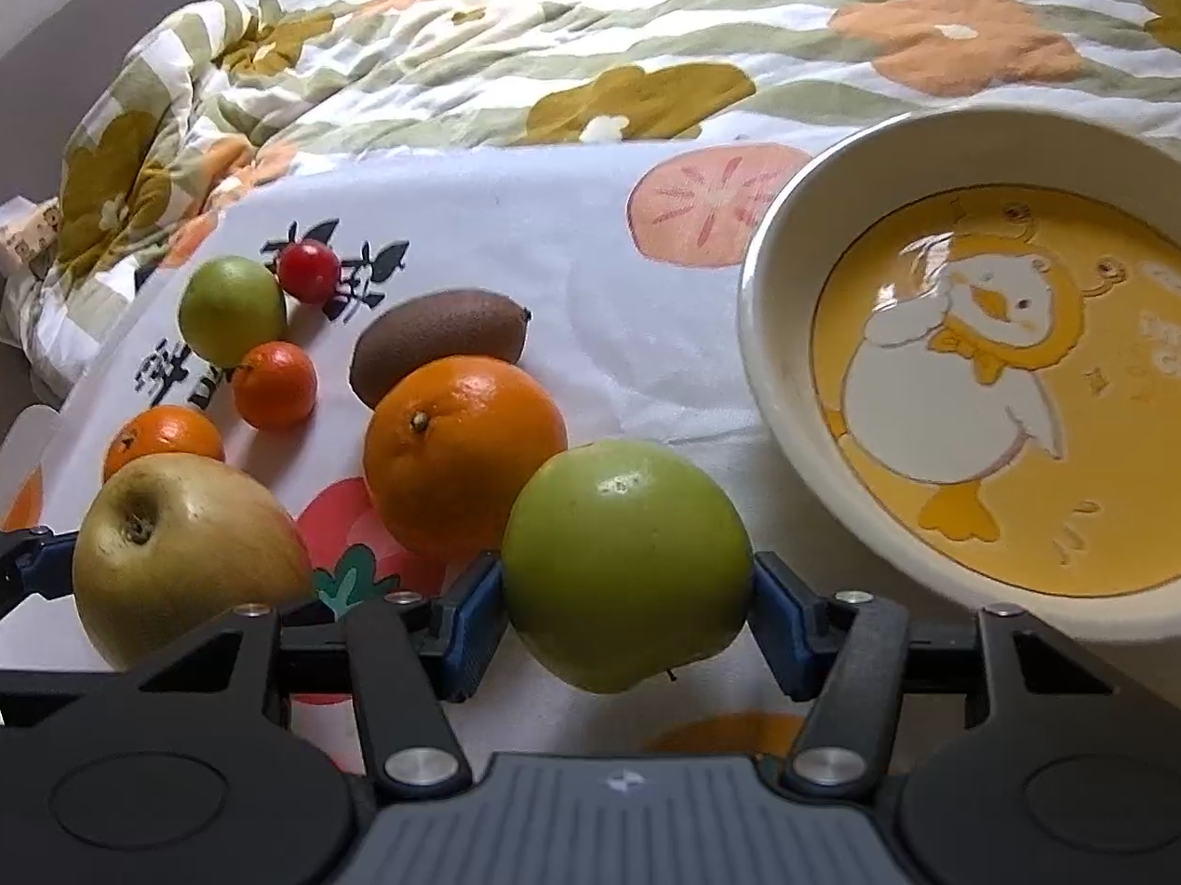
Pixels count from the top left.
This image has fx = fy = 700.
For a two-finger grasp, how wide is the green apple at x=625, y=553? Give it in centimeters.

The breadth of the green apple at x=625, y=553 is about 4.5cm.

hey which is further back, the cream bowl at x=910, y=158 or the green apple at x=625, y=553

Between the cream bowl at x=910, y=158 and the green apple at x=625, y=553, the one lying at greater depth is the cream bowl.

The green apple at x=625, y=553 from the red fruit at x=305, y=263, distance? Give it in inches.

The red fruit at x=305, y=263 lies at a distance from the green apple at x=625, y=553 of about 9.8in.

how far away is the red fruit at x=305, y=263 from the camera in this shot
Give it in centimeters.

Relative to the camera, the red fruit at x=305, y=263 sits at a depth of 29.5cm.

